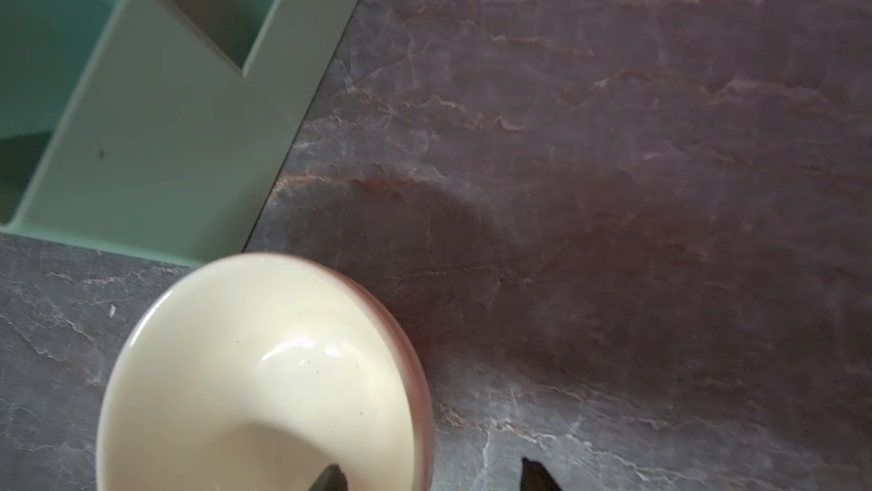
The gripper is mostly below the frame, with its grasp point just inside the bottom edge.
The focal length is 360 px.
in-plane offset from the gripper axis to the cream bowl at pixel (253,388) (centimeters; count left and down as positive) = [8, 3]
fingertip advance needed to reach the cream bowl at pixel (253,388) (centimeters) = 6
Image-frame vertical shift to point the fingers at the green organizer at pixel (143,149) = up
